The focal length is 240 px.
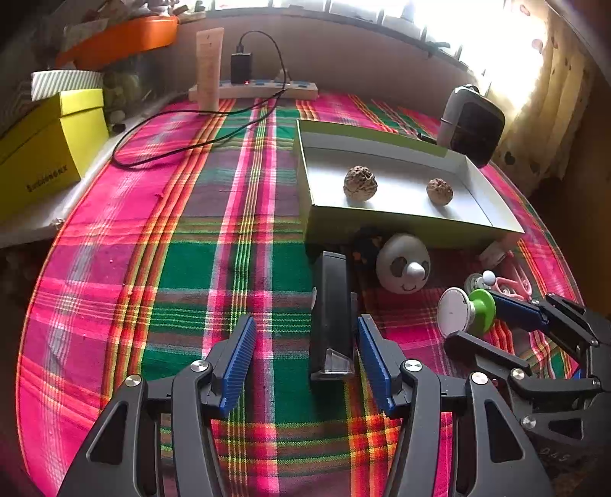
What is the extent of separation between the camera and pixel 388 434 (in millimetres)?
96

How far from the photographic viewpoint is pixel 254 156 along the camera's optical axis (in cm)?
22.5

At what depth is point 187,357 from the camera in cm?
10.9

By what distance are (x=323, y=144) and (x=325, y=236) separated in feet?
0.472

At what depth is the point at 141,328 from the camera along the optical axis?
0.367ft

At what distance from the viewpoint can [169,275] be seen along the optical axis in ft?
0.444

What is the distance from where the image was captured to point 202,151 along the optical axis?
223 mm

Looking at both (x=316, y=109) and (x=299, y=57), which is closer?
(x=316, y=109)

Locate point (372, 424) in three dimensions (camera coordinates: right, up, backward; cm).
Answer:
(3.6, -8.7, -9.9)

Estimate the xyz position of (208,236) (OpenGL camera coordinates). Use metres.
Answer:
(-0.069, 0.017, -0.157)

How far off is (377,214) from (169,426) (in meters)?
0.173

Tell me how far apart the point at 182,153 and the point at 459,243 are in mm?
296

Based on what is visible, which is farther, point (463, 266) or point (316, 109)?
point (316, 109)

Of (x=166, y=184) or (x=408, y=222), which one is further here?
(x=166, y=184)

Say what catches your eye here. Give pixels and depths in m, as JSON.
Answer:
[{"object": "black stapler-like bar", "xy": [331, 314], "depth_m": 0.109}]

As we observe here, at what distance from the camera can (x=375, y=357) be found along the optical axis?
84 millimetres

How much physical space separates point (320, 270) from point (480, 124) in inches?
14.72

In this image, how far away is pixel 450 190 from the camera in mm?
204
